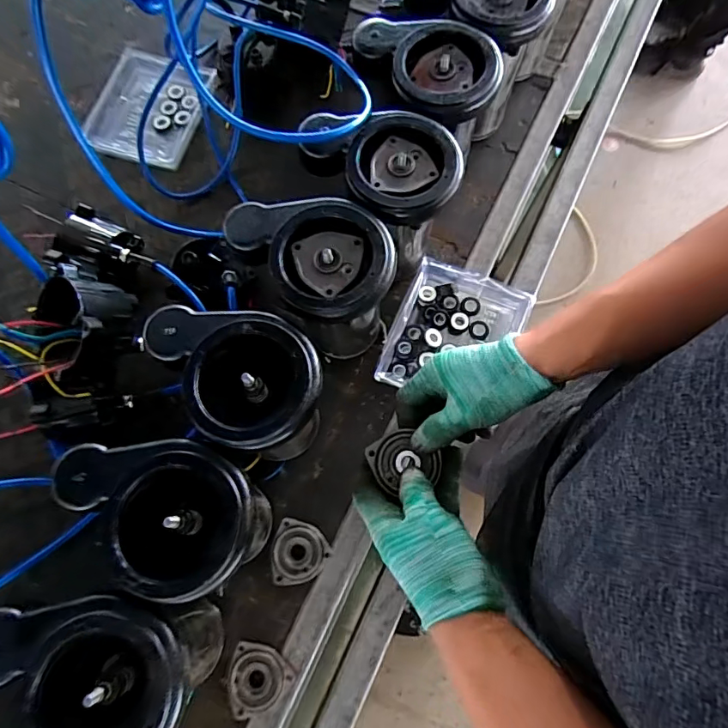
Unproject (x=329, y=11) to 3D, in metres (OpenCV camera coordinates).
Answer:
(-0.047, -0.480, 0.648)

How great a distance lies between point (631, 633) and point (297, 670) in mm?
378

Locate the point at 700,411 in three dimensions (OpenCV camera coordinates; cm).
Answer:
(16.8, 2.4, 24.3)

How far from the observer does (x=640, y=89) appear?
159.6cm

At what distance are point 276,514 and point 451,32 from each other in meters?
0.561

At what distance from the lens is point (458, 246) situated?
64.7 centimetres

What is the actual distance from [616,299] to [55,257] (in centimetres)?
58.4

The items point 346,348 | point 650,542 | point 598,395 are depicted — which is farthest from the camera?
point 346,348

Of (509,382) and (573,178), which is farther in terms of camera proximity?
(573,178)

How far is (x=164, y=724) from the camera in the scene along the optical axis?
1.129 feet

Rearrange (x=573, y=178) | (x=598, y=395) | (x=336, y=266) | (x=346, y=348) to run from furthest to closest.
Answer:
(x=573, y=178) > (x=346, y=348) > (x=336, y=266) > (x=598, y=395)

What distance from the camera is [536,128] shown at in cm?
70.3

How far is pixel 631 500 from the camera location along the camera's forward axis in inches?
10.92

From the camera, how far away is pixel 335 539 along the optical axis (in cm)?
54.6

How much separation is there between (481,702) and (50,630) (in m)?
0.317

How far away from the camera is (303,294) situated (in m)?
0.434

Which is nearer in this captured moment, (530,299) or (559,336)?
(559,336)

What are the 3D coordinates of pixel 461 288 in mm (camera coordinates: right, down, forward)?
(125, -97, 618)

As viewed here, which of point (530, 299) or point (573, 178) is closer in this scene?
point (530, 299)

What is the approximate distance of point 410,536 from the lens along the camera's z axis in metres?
0.362

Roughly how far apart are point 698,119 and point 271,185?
170.1 cm

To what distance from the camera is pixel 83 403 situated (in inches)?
20.30

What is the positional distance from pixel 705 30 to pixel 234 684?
2038mm
